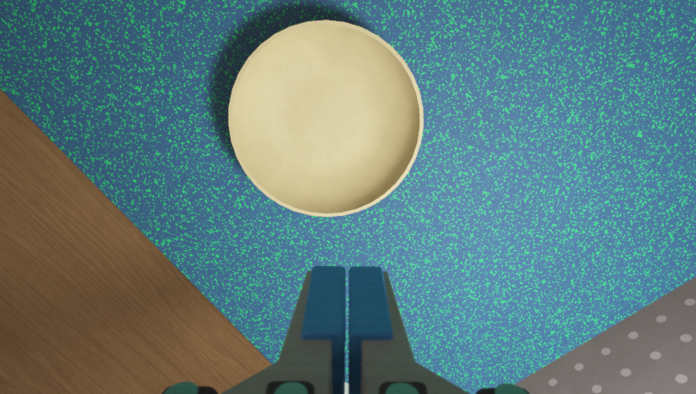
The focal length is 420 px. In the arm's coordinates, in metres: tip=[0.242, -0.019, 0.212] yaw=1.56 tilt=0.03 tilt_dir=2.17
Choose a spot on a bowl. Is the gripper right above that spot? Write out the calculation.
Bowl: pixel (326, 118)
Spot straight below the gripper: (339, 131)
Offset right in the image ~ -0.012 m
Offset up in the image ~ 0.011 m
Image right, in the arm's axes = (cos(yaw), sin(yaw)) = (cos(1.56), sin(1.56)) = (0.011, 1.000)
Image up, in the arm's axes = (-sin(yaw), cos(yaw)) = (-1.000, 0.011)
Move = offset right * image right + offset up * image up = -0.012 * (0.011, 1.000) + 0.011 * (-1.000, 0.011) = (-0.011, -0.012) m
Target = tip + move = (0.242, -0.019) + (-0.011, -0.012) = (0.231, -0.031) m
Length of the move = sqrt((-0.011)**2 + (-0.012)**2) = 0.016 m
Lined up (within 0.02 m)? 0.016 < 0.02, so yes
